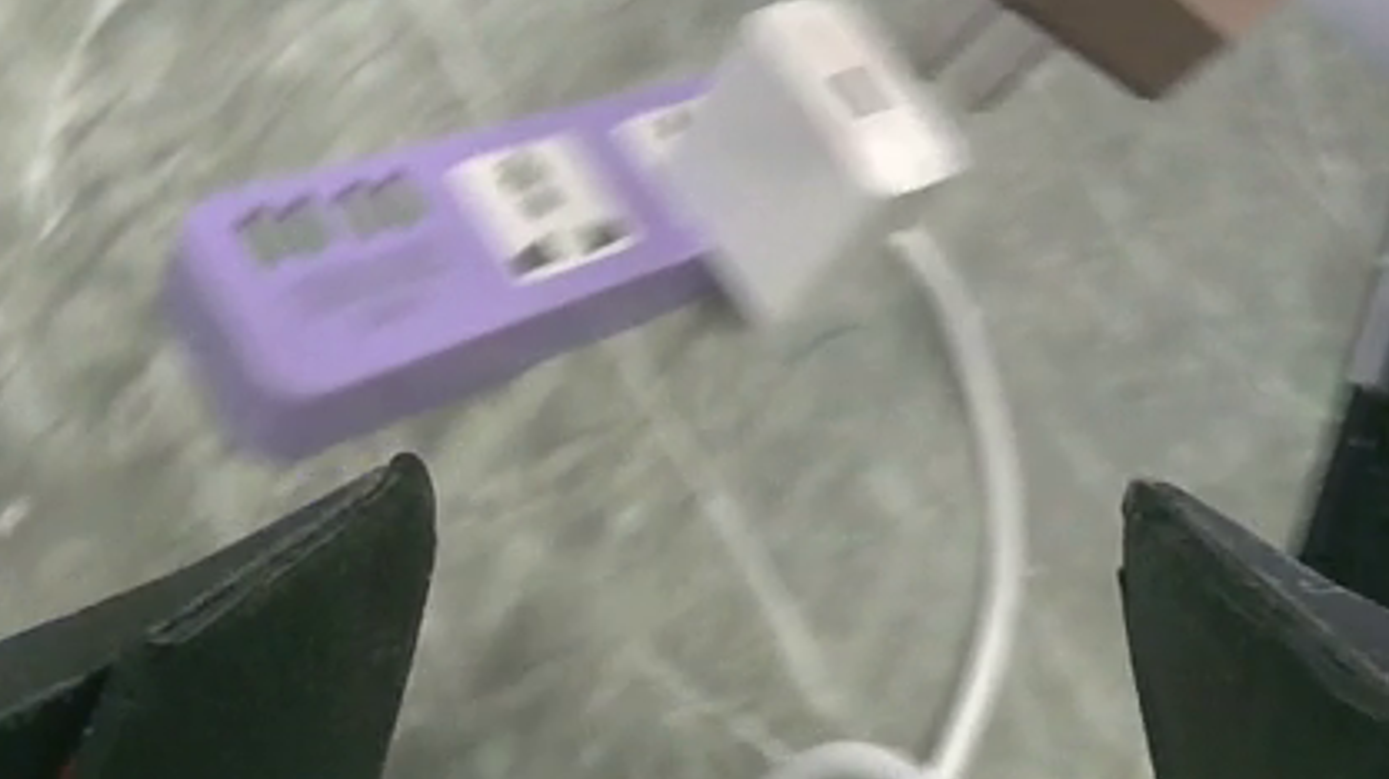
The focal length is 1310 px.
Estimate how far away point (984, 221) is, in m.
0.435
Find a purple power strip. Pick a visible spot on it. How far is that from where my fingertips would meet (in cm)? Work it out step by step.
Where the fingertips would meet: pixel (772, 503), depth ~ 14.9 cm
Purple power strip: pixel (351, 297), depth ~ 26.6 cm
Ahead = object depth - fingertip depth = 26.6 - 14.9 = 11.7 cm
Right of the fingertips ~ -9.1 cm
Down from the fingertips ~ -2.8 cm
Straight-line distance = sqrt(ahead**2 + right**2 + down**2) = sqrt(11.7**2 + (-9.1)**2 + (-2.8)**2) = 15.1 cm
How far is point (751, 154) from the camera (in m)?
0.302
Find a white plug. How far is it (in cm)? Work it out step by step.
Pixel: (811, 154)
Edges: (707, 236), (897, 55)
Size in pixels = sqrt((897 - 707)**2 + (236 - 55)**2) = 262 px
Physical size ~ 6.3 cm
Depth = focal length * physical size / size in pixels = 1310 * 6.3 / 262 = 31.5 cm
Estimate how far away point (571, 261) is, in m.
0.299
